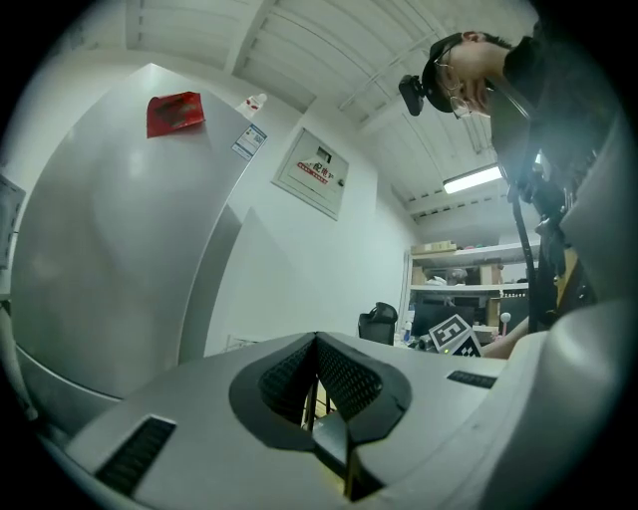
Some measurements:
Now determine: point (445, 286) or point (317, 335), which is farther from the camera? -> Point (445, 286)
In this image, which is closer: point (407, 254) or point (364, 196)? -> Point (364, 196)
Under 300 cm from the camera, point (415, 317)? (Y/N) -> Y
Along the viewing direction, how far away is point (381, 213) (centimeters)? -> Approx. 172 cm
